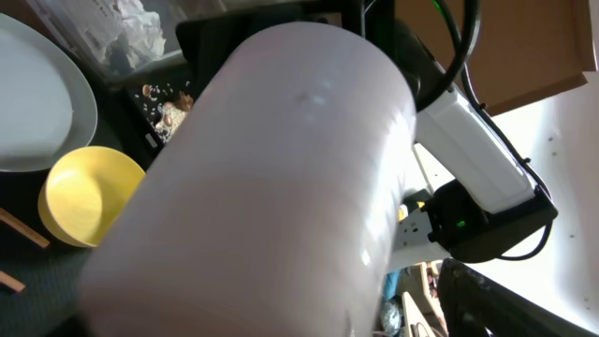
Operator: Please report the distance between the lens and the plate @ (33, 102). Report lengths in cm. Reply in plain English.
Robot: Relative to the camera, the plate @ (33, 102) sits at a depth of 35.0 centimetres.
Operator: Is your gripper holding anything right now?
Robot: It seems to be holding a smooth, rounded pinkish object right in front of the camera.
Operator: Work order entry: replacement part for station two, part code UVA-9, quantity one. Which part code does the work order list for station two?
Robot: The work order lists part code UVA-9.
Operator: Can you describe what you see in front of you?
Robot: A large, blurry pinkish object fills the middle of the view, close to the camera. To the left, a pale plate, a small cup and some thin sticks rest on a dark surface. Behind them are a clear container and a white and black robot arm with cables, with a cluttered area further back.
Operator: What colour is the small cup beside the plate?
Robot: Yellow
